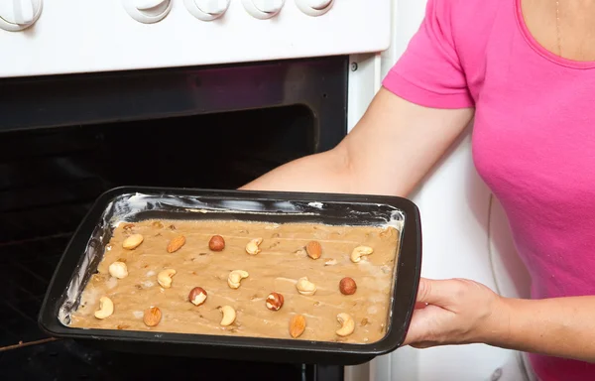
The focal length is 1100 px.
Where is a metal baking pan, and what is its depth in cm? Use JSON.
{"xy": [235, 210], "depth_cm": 112.0}
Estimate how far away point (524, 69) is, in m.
1.095
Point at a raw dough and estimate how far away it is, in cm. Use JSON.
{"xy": [255, 286], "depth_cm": 104.0}
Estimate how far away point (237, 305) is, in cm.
101.8
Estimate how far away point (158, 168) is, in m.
1.350
